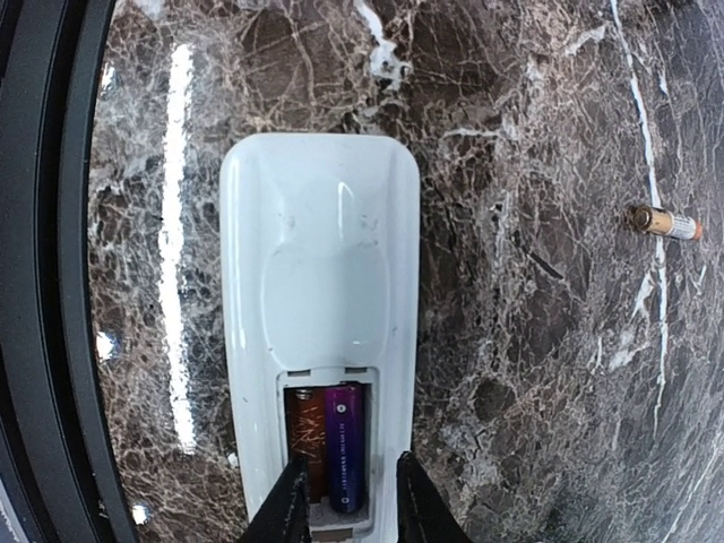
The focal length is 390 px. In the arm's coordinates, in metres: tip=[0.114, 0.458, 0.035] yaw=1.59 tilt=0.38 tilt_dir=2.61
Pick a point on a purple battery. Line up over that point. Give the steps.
Purple battery: at (345, 398)
Going straight down, the gripper lands at: (353, 469)
Offset right in the picture ≈ -0.002 m
Offset up in the picture ≈ 0.023 m
Picture right, in the arm's axes = (cos(yaw), sin(yaw)) = (cos(1.59), sin(1.59)) = (-0.019, 1.000)
Picture up, in the arm's axes = (-sin(yaw), cos(yaw)) = (-1.000, -0.019)
Move = offset right * picture right + offset up * picture up = -0.002 * (-0.019, 1.000) + 0.023 * (-1.000, -0.019) = (-0.023, -0.002) m
New position = tip + move = (0.114, 0.458) + (-0.023, -0.002) = (0.091, 0.456) m
Length of the move = sqrt((-0.023)^2 + (-0.002)^2) = 0.023 m
Lined up before the move (within 0.02 m)? 0.023 >= 0.02, so no
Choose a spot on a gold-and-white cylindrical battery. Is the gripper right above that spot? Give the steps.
Gold-and-white cylindrical battery: at (649, 220)
Going straight down, the gripper lands at: (353, 469)
Offset right in the picture ≈ 0.119 m
Offset up in the picture ≈ 0.068 m
Picture right, in the arm's axes = (cos(yaw), sin(yaw)) = (cos(1.59), sin(1.59)) = (-0.019, 1.000)
Picture up, in the arm's axes = (-sin(yaw), cos(yaw)) = (-1.000, -0.019)
Move = offset right * picture right + offset up * picture up = 0.119 * (-0.019, 1.000) + 0.068 * (-1.000, -0.019) = (-0.070, 0.118) m
New position = tip + move = (0.114, 0.458) + (-0.070, 0.118) = (0.044, 0.576) m
Length of the move = sqrt((-0.070)^2 + 0.118^2) = 0.137 m
Lined up (within 0.02 m)? 0.137 >= 0.02, so no
